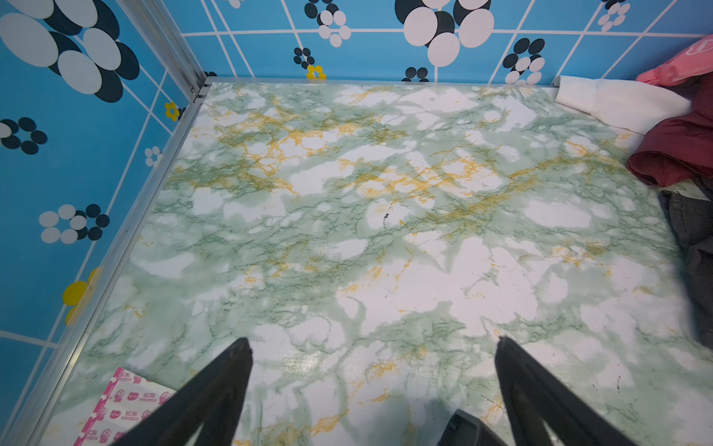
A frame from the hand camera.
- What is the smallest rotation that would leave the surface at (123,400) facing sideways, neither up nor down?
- Approximately 81°.
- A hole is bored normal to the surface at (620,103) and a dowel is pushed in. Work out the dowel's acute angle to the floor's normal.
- Approximately 19°.
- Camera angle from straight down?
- Approximately 26°.
